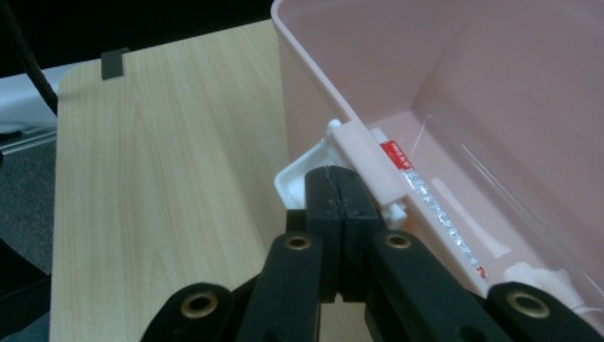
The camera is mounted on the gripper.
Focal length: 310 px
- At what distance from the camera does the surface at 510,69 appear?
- around 208 millimetres
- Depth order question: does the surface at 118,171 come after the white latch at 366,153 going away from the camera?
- yes
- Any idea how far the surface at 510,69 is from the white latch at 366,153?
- around 187 millimetres
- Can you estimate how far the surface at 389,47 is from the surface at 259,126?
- around 122 millimetres
